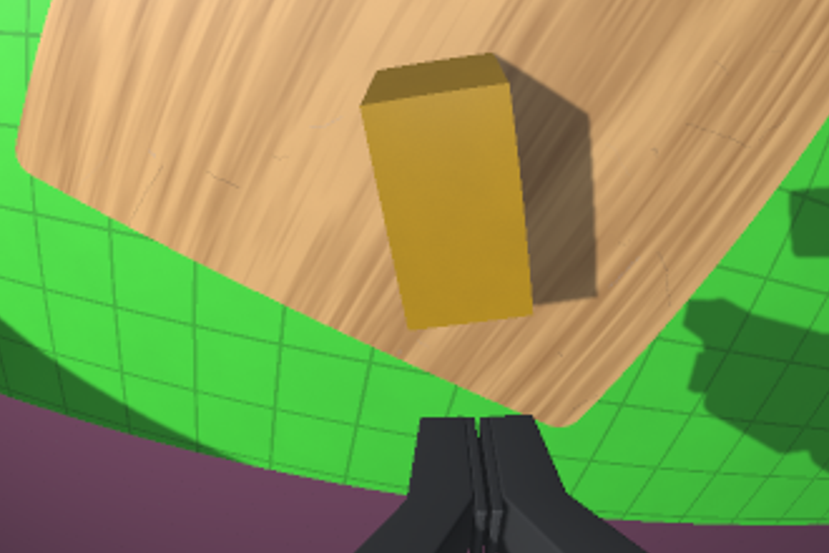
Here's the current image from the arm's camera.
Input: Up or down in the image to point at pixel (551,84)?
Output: up
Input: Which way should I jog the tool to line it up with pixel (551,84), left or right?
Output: right
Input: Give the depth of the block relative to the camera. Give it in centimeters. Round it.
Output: 17 centimeters
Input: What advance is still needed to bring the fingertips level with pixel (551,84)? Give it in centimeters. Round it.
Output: 15 centimeters
